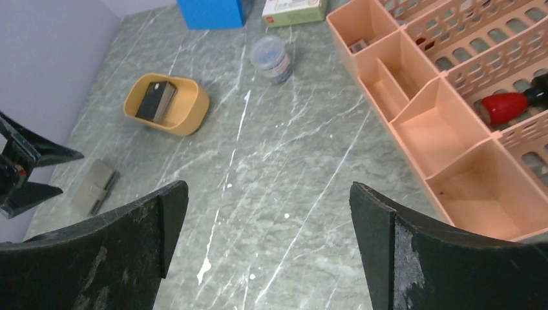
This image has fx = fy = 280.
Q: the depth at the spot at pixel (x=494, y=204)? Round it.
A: Its depth is about 30 centimeters.
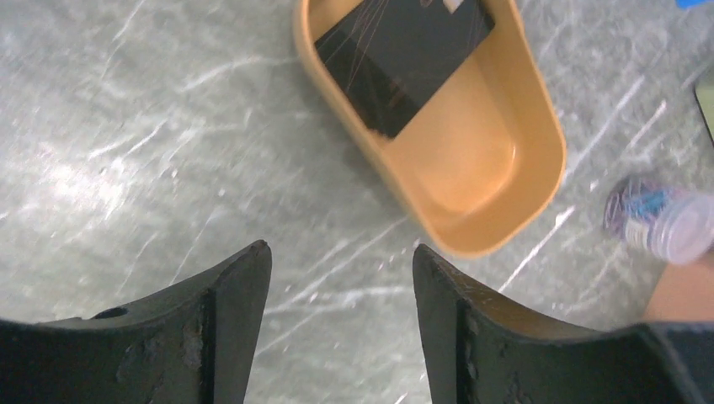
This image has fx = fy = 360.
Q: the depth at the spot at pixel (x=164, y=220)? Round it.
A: Its depth is about 20 centimeters.
